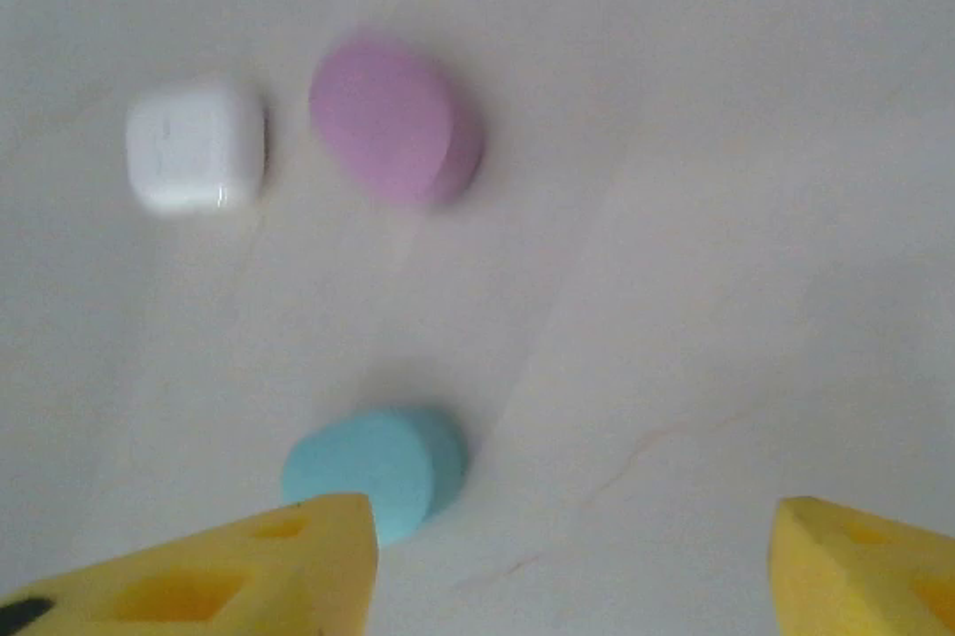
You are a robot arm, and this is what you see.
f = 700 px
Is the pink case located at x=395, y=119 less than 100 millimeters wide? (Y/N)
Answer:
Y
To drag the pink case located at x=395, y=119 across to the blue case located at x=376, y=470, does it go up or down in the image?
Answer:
down
